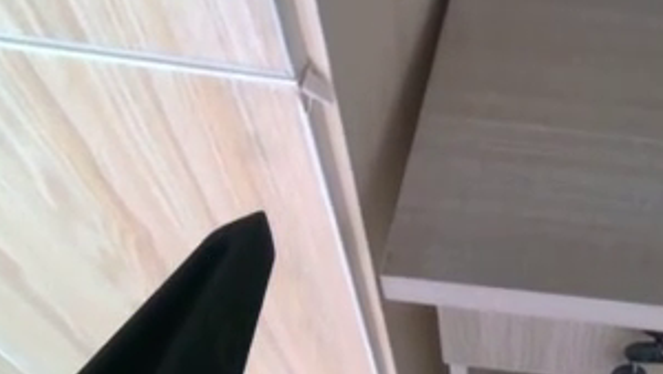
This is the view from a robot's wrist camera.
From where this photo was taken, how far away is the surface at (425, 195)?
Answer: around 46.4 centimeters
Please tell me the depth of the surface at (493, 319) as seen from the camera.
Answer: around 46.9 centimeters
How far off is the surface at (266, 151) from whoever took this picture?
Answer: around 43.8 centimeters
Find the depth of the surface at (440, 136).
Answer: around 49.4 centimeters
